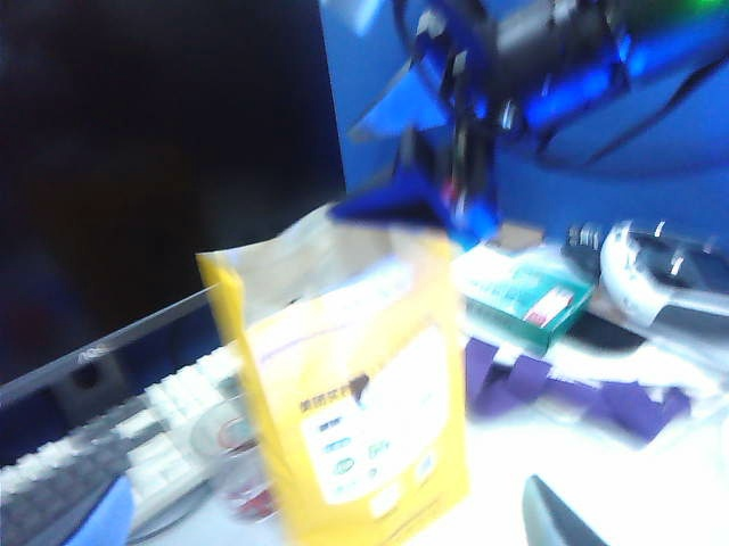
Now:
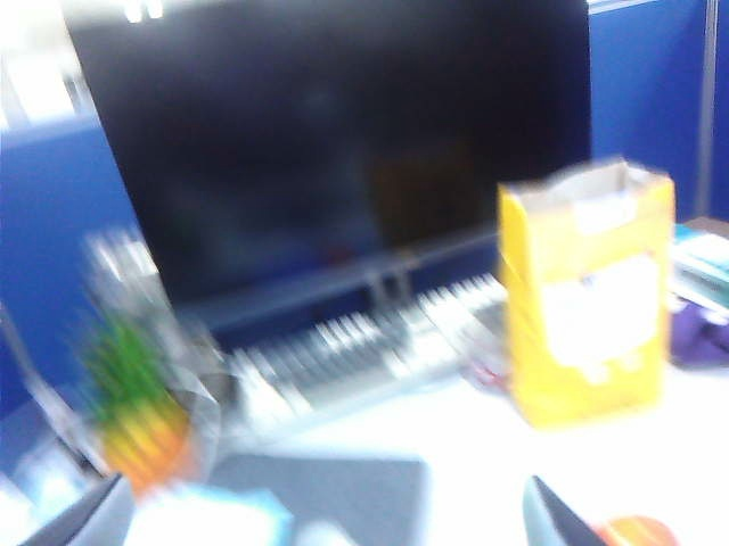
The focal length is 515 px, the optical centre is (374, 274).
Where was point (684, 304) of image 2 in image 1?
[466, 339]
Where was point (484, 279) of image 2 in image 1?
hidden
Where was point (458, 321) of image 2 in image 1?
[197, 406]
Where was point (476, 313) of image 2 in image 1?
[225, 384]
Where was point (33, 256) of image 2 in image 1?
out of view
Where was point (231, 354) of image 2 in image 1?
out of view
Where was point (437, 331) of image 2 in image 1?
[168, 432]
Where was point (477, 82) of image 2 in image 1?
[162, 65]
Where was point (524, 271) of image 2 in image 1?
[262, 392]
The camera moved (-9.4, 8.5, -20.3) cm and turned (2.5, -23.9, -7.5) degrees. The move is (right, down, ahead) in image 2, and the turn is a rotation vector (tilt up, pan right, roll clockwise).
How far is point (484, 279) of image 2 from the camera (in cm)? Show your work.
In image 1: hidden, so can't triangulate
Estimated depth ≈ 89.3 cm
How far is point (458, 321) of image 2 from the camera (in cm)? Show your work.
In image 1: (197, 406)
Lens distortion: small
Corrected for the turn = (197, 406) rotated by (-2.5, 23.9, 7.5) degrees = (401, 413)
Disparity in y = 413 − 321 = 92 px
Pixels from centre = 413 − 274 = 139 px
Depth = (focal length × move down − pixels from centre × move ahead) / disparity = (515 × 8.5 − 139 × (-20.3)) / 92 = (4377.5 − (-2821.7)) / 92 = 7199.2 / 92 = 78.3 cm
